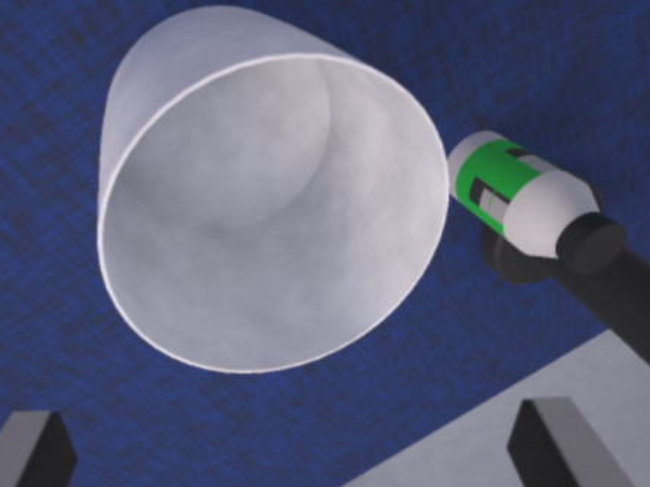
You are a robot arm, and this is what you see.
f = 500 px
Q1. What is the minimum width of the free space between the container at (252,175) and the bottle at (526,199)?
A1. 3.3 in.

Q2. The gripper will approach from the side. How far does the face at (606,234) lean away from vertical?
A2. 89 degrees.

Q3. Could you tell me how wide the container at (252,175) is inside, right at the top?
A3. 4.9 in.

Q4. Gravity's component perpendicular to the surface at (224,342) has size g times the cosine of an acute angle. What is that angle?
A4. 90 degrees.

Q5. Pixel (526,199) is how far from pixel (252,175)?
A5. 5.9 in.

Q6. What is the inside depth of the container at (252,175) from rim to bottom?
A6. 4.5 in.

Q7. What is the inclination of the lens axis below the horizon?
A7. 51 degrees.

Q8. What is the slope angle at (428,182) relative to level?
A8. 90 degrees.

